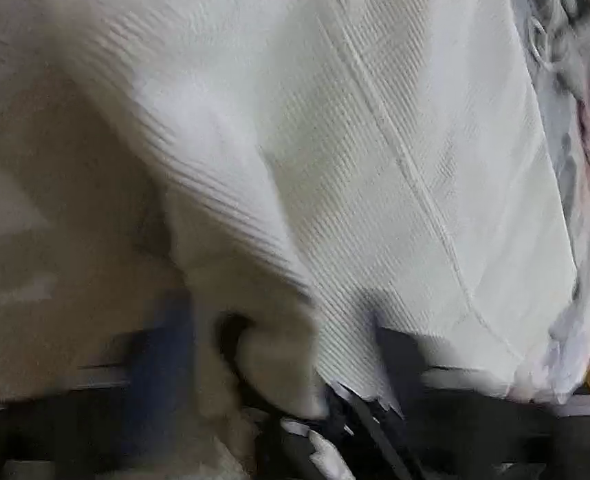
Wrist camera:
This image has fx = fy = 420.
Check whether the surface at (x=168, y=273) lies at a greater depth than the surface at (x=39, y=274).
Yep
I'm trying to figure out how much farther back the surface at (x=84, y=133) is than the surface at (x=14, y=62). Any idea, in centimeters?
Approximately 2.3 centimetres
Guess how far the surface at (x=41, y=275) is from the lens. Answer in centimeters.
Approximately 13.1 centimetres
